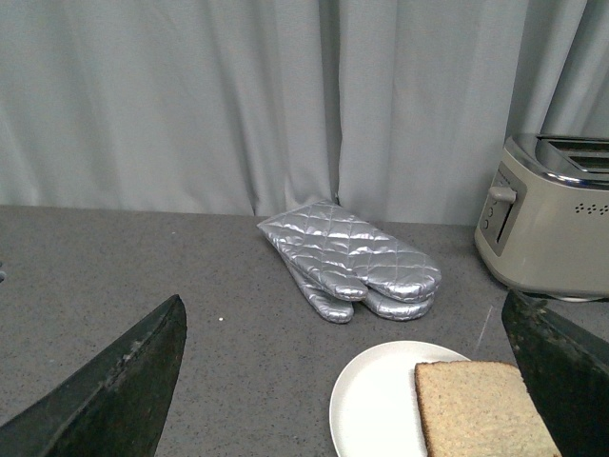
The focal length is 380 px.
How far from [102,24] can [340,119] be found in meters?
0.376

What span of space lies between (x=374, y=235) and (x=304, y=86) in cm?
24.8

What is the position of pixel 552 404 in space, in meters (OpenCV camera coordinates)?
(0.054, 0.037, 0.081)

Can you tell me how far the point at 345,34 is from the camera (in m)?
0.522

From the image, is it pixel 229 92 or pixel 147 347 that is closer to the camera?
pixel 147 347

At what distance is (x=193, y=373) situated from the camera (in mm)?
414

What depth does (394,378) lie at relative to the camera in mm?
419

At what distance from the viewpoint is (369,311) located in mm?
506

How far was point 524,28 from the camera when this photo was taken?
530 mm

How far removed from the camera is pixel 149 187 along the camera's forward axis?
685mm

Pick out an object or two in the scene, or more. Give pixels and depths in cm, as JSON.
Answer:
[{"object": "white plate", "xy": [377, 404], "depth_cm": 39.1}, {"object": "bread", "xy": [480, 409], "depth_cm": 37.1}]

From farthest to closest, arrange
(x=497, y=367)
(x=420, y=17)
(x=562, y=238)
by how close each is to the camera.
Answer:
(x=420, y=17) > (x=562, y=238) > (x=497, y=367)

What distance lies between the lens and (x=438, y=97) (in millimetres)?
575

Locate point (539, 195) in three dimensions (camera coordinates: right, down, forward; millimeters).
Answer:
(286, -47, 458)

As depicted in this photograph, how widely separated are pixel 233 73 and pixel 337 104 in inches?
6.54

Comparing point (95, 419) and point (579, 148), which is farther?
point (579, 148)

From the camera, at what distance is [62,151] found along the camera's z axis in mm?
657

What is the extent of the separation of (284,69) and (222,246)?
289 millimetres
